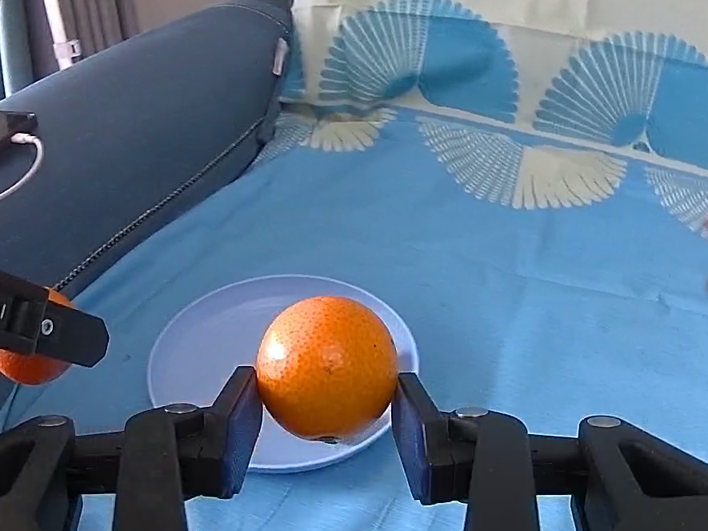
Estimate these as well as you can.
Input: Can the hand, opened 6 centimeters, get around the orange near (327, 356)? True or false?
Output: true
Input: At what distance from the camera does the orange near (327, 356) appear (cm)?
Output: 12.7 centimeters
